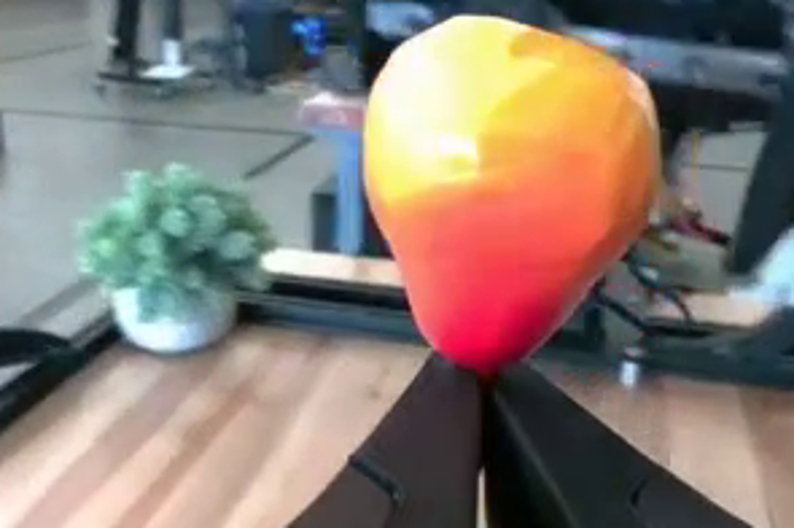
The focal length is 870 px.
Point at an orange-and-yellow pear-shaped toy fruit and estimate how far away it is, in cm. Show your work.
Location: (512, 138)
Edges: (404, 273), (594, 53)
Size in the image = sqrt((594 - 404)^2 + (273 - 53)^2) = 291 px
Real size: about 3.2 cm
Distance = focal length * real size / size in the image = 870 * 3.2 / 291 = 9.6 cm
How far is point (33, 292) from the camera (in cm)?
302.9
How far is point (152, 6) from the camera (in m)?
5.503
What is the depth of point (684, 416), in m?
0.634
